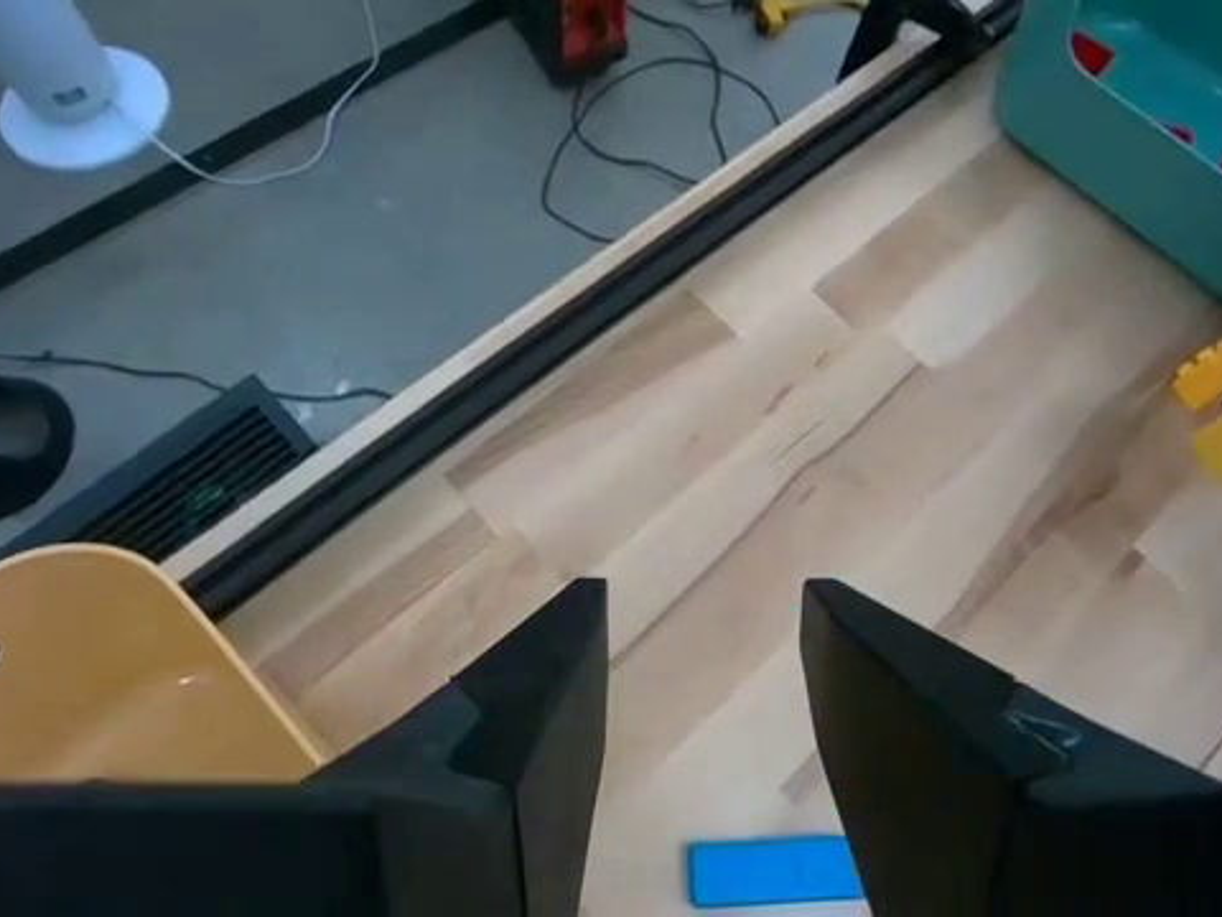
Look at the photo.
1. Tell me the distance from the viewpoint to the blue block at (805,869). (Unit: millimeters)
approx. 346 mm
